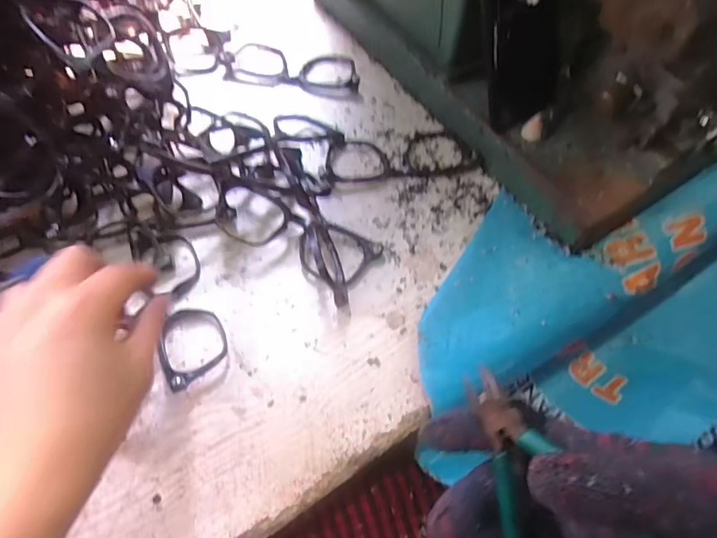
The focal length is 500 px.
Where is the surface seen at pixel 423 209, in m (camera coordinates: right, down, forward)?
(0.059, -0.054, 0.453)

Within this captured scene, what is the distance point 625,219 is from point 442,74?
8.21 inches

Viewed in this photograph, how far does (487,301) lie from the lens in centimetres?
39.0

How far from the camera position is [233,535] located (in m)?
0.329

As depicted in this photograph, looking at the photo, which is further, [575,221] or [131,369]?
[575,221]

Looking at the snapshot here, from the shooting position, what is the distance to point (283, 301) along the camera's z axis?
16.04 inches

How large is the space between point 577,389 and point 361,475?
8.87 inches

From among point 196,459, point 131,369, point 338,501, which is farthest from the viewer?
point 338,501

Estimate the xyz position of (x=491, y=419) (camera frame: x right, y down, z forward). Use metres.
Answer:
(0.068, 0.077, 0.255)

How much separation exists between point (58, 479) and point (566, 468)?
217 mm

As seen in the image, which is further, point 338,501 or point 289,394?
point 338,501

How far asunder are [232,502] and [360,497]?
14.2cm

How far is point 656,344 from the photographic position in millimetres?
552

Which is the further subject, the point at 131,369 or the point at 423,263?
the point at 423,263

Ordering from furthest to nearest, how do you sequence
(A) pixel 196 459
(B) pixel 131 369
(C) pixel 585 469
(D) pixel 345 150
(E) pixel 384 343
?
(D) pixel 345 150
(E) pixel 384 343
(A) pixel 196 459
(B) pixel 131 369
(C) pixel 585 469

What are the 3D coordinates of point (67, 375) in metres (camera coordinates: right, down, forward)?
(-0.136, 0.050, 0.230)

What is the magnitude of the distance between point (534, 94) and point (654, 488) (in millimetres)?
338

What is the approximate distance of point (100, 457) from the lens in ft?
0.780

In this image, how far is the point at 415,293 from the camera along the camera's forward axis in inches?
16.30

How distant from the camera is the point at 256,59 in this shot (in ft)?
1.742

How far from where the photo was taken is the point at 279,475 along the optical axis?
1.132 ft

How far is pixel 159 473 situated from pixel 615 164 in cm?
42.8

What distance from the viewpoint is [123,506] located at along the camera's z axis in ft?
1.097
